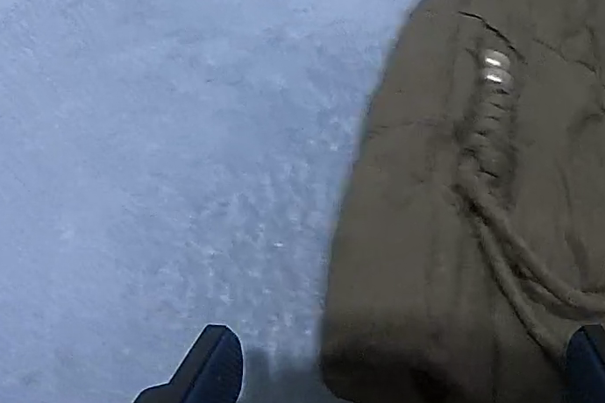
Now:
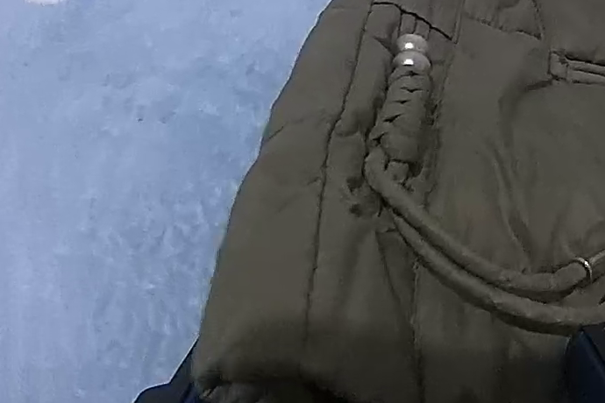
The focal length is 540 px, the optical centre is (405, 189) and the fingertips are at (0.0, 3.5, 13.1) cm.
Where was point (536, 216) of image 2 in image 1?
[592, 241]
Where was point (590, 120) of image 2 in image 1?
out of view
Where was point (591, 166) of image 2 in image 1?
out of view
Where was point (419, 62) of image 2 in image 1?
[506, 81]
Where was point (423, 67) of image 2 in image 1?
[509, 87]
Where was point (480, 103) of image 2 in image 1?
[550, 128]
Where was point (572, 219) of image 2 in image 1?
out of view
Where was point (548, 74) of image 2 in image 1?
[600, 108]
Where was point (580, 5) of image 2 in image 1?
out of view
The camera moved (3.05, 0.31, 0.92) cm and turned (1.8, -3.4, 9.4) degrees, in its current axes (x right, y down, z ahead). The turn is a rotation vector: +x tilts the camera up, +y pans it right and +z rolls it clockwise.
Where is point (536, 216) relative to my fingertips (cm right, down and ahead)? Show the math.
In image 1: (592, 241)
Lens distortion: small
With the camera's turn undone = (592, 241) rotated by (-1.8, 3.4, -9.4) degrees = (637, 225)
Parallax in x = 637 - 536 = 101 px
Pixels from centre = 637 - 405 = 232 px
Depth = (focal length * move right - pixels from centre * move ahead) / parallax = (540 * 3.05 - 232 * 0.92) / 101 = (1647 - 213.44) / 101 = 1433.56 / 101 = 14.2 cm
Right of the camera = (x - centre x) * depth / focal length = (536 - 405) * 14.2 / 540 = 3.4 cm
Down from the camera = (y - centre y) * depth / focal length = (216 - 189) * 14.2 / 540 = 0.7 cm
From the fingertips = (right, down, depth) - fingertips = (3.4, 0.7, 14.2) - (0.0, 3.5, 13.1) = (3.4, -2.8, 1.1) cm
Between the fingers? no
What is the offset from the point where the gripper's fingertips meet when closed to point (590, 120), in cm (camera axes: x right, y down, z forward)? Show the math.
In image 1: out of view, so can't triangulate
Depth ≈ 16.7 cm
Right of the camera ≈ 6.0 cm
Down from the camera ≈ -2.3 cm
From the fingertips = (right, down, depth) - fingertips = (6.0, -2.3, 16.7) - (0.0, 3.5, 13.1) = (6.0, -5.8, 3.6) cm
Between the fingers? no
